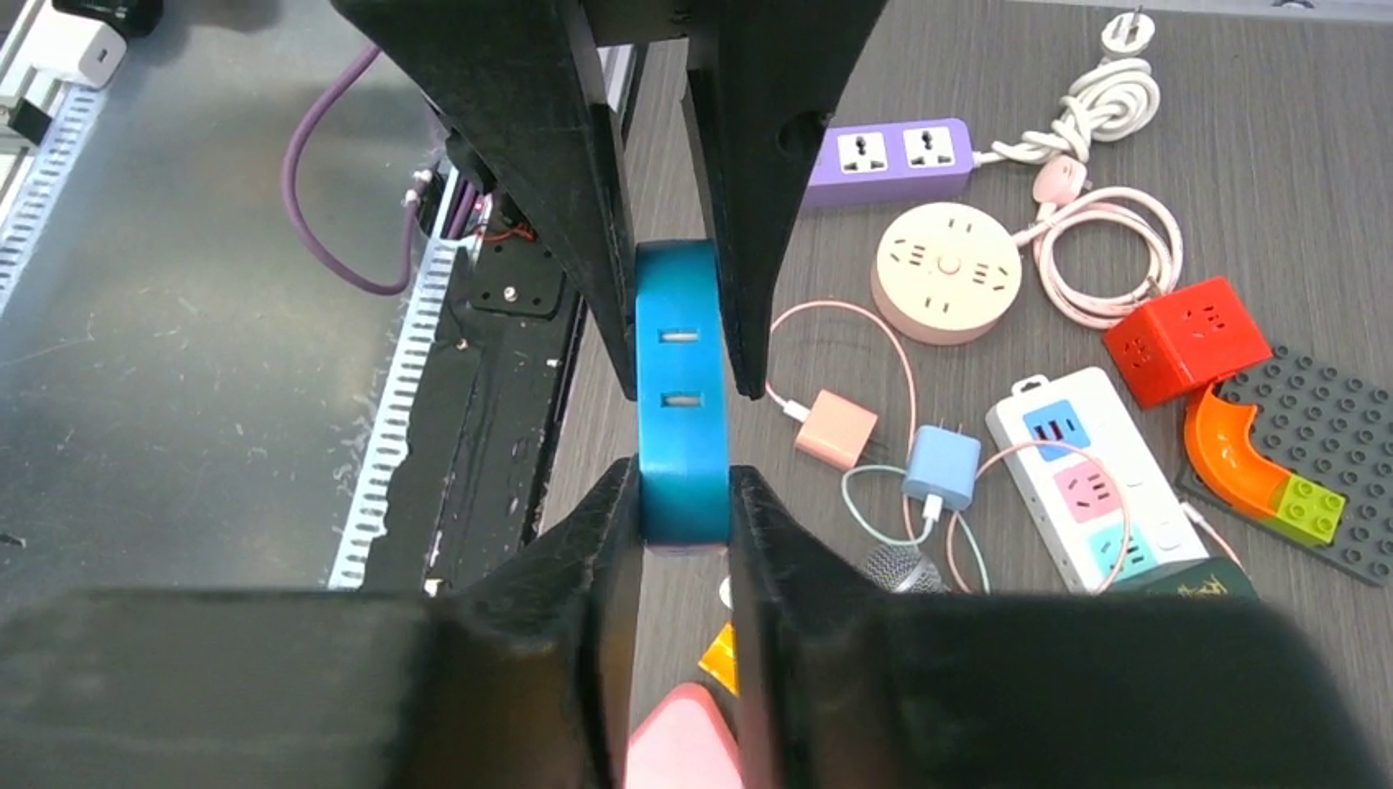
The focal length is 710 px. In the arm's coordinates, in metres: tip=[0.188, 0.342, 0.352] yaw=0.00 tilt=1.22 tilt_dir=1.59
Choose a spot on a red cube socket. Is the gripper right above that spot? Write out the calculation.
Red cube socket: pixel (1186, 341)
Going straight down, the gripper lands at: (685, 476)
Error right in the picture: about 0.297 m
Error up in the picture: about 0.146 m
Picture right, in the arm's axes = (cos(yaw), sin(yaw)) = (cos(0.00), sin(0.00)) = (1.000, 0.000)
Picture up, in the arm's axes = (-sin(yaw), cos(yaw)) = (0.000, 1.000)
Move = error right * picture right + error up * picture up = 0.297 * (1.000, 0.000) + 0.146 * (0.000, 1.000) = (0.297, 0.146) m
Goal = tip + move = (0.188, 0.342) + (0.297, 0.146) = (0.485, 0.488) m
Length of the move = sqrt(0.297^2 + 0.146^2) = 0.331 m
Lined up (within 0.02 m)? 0.331 >= 0.02, so no
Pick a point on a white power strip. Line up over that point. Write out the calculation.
White power strip: pixel (1066, 410)
Going straight down, the gripper lands at: (685, 476)
Error right in the picture: about 0.231 m
Error up in the picture: about 0.111 m
Picture right, in the arm's axes = (cos(yaw), sin(yaw)) = (cos(0.00), sin(0.00)) = (1.000, 0.000)
Picture up, in the arm's axes = (-sin(yaw), cos(yaw)) = (0.000, 1.000)
Move = error right * picture right + error up * picture up = 0.231 * (1.000, 0.000) + 0.111 * (0.000, 1.000) = (0.231, 0.111) m
Goal = tip + move = (0.188, 0.342) + (0.231, 0.111) = (0.419, 0.453) m
Length of the move = sqrt(0.231^2 + 0.111^2) = 0.256 m
Already lined up (within 0.02 m)? 0.256 >= 0.02, so no
